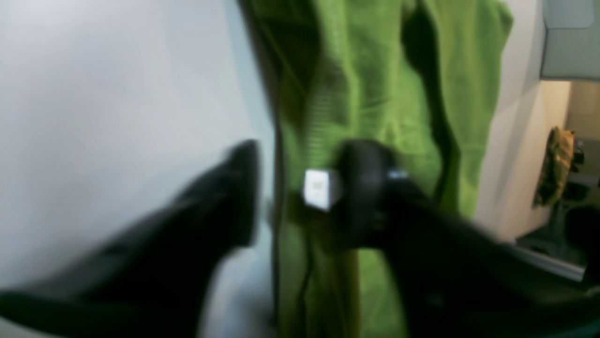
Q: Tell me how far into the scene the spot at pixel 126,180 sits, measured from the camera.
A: About 0.083 meters.
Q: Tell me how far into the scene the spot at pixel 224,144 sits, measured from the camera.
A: About 0.101 meters.
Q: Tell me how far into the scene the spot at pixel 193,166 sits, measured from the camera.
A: About 0.096 meters.
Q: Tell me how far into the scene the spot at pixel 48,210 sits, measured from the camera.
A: About 0.072 meters.
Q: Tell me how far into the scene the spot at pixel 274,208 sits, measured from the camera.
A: About 0.115 meters.
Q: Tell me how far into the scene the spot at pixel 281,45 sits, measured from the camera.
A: About 0.099 meters.
